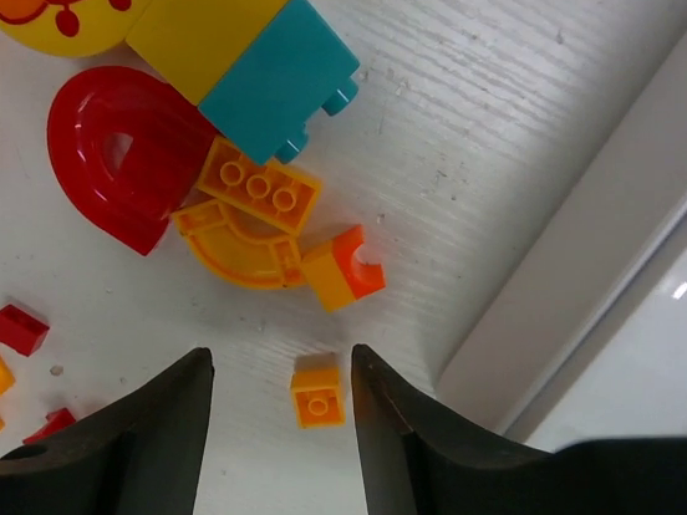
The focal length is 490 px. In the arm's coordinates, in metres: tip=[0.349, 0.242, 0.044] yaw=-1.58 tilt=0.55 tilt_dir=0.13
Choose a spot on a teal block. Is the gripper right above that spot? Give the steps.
Teal block: pixel (298, 66)
Spot straight below the gripper: (286, 337)
Gap right in the picture ≈ 0.008 m
Gap up in the picture ≈ 0.078 m
Picture right, in the arm's axes = (cos(yaw), sin(yaw)) = (cos(-1.58), sin(-1.58)) = (-0.009, -1.000)
Picture up, in the arm's axes = (-sin(yaw), cos(yaw)) = (1.000, -0.009)
Move = gap right × picture right + gap up × picture up = 0.008 × (-0.009, -1.000) + 0.078 × (1.000, -0.009) = (0.078, -0.009) m
New position = tip + move = (0.349, 0.242) + (0.078, -0.009) = (0.427, 0.233) m
Length of the move = √(0.078² + (-0.009)²) = 0.079 m
Lined up (within 0.02 m)? 0.079 ≥ 0.02, so no
